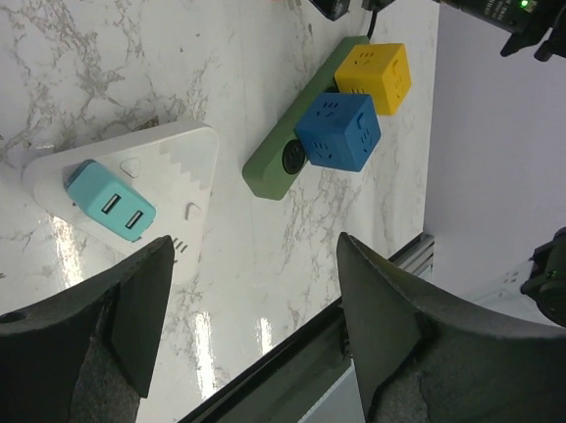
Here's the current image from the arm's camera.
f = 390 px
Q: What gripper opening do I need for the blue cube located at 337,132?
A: Something like 0.092 metres.
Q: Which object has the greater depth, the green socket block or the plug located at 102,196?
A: The green socket block sits farther back.
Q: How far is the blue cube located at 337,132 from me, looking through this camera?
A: Somewhere near 0.364 metres.
